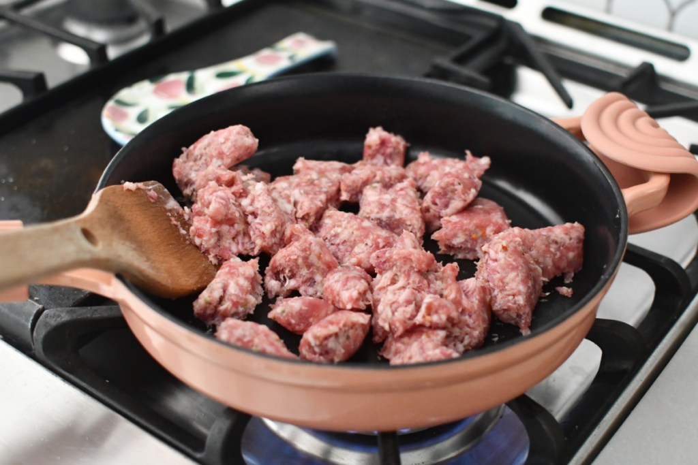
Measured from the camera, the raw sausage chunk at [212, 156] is 59.0 cm away.
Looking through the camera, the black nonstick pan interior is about 64.7 cm away.
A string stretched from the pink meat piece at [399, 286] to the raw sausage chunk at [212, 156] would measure 13.6 cm.
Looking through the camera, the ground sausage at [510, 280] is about 53.3 cm away.
